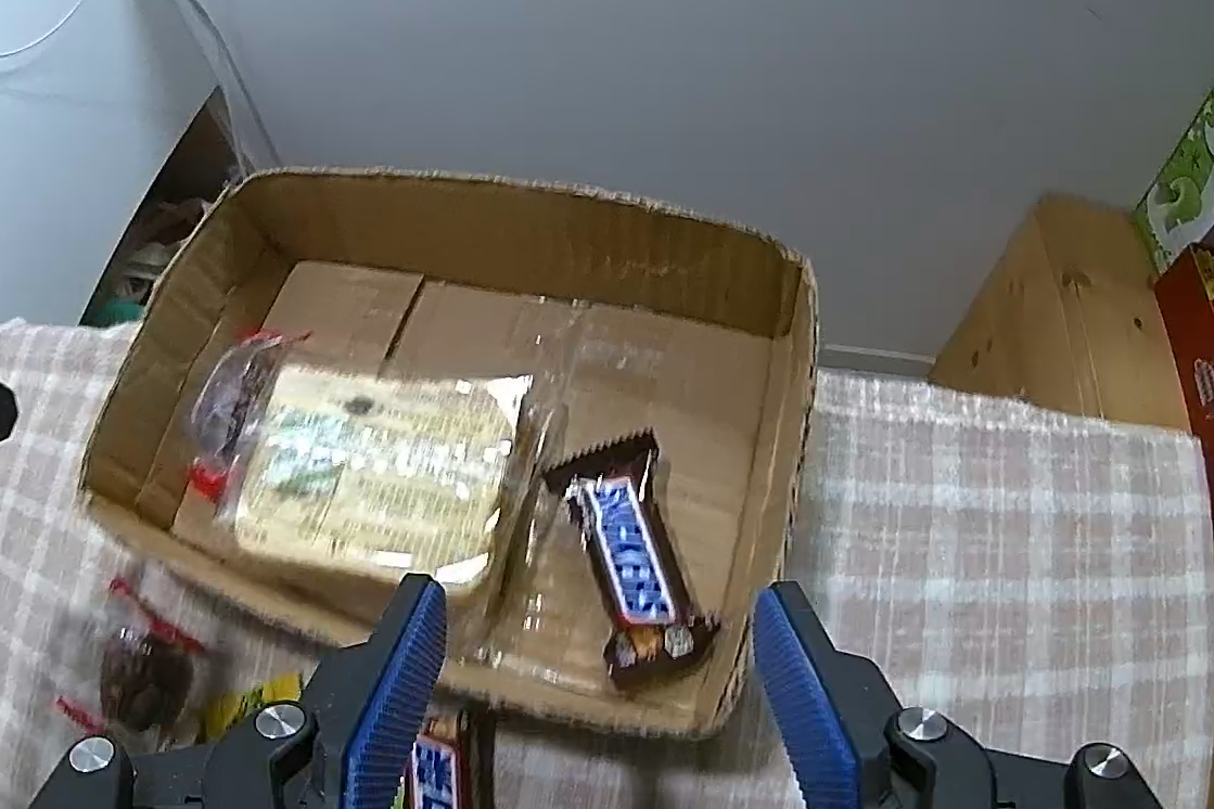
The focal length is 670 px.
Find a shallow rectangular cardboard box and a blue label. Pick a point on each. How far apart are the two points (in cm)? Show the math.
Shallow rectangular cardboard box: pixel (689, 321), depth ~ 27.4 cm
Blue label: pixel (623, 537), depth ~ 22.0 cm
Offset across the image ~ 8.5 cm
Depth offset = 27.4 - 22.0 = 5.4 cm
Total distance = sqrt(offset across the image**2 + depth offset**2) = sqrt(8.5**2 + 5.4**2) = 10.1 cm
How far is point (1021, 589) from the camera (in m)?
0.22
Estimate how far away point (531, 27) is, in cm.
56.0
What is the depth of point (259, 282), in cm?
29.6
